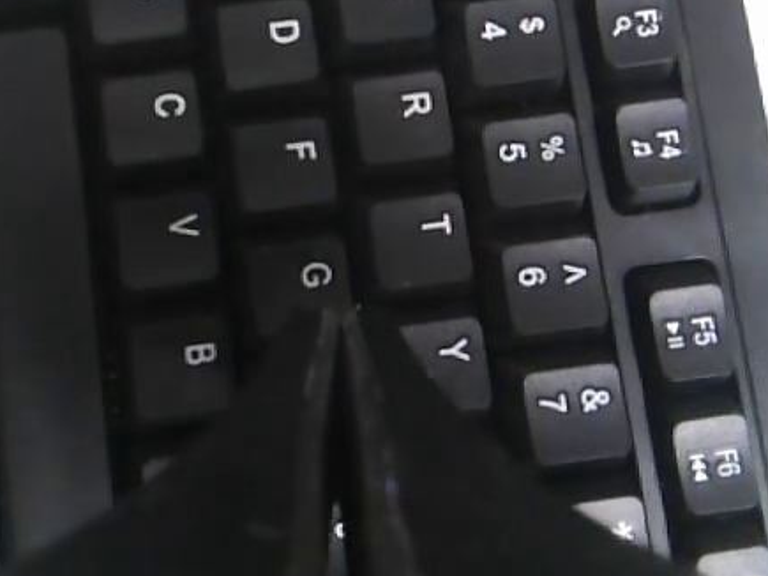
To be level with the keyboard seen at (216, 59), the gripper must still advance 31 mm.
In the gripper's frame, the keyboard sits relative to its pointing line, up or down, at 43 mm up.
